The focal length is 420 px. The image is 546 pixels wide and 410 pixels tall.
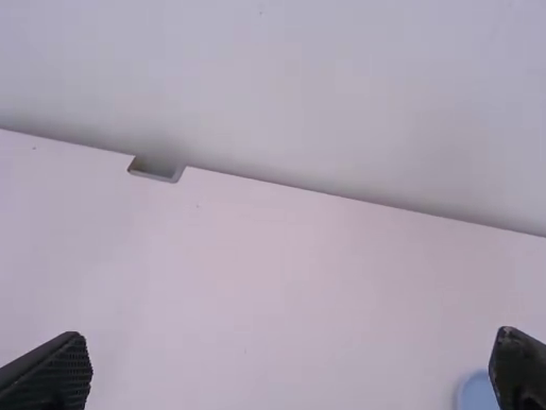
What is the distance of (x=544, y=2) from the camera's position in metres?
0.314

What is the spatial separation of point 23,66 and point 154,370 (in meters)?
0.379

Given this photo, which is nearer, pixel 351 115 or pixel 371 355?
pixel 371 355

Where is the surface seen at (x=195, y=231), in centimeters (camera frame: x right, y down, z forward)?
(-8.3, 2.8, 45.4)

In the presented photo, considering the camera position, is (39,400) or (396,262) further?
(396,262)

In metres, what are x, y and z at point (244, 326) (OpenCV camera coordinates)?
(-0.026, 0.112, 0.386)

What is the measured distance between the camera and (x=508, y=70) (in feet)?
1.178

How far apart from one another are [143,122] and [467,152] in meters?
0.374

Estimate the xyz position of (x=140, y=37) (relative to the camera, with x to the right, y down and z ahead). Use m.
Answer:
(-0.134, -0.170, 0.423)

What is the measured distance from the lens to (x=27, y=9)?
0.429 meters

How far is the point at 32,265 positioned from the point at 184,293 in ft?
0.506

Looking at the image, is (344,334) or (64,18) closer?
(344,334)

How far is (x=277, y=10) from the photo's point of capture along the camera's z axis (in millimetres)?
368

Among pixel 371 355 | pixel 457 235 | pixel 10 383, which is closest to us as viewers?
pixel 10 383

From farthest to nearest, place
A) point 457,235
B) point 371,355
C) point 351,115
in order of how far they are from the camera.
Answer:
1. point 457,235
2. point 351,115
3. point 371,355

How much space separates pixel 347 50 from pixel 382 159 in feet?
0.449

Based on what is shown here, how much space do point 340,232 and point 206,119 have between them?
0.200 m

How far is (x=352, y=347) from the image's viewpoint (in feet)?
1.239

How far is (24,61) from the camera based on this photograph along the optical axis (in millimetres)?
482

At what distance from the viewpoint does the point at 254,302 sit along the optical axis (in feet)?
1.322

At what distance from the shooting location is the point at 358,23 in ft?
1.181

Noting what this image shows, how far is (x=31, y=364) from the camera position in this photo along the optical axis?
0.254 feet

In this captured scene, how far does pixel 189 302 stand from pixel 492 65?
1.151ft
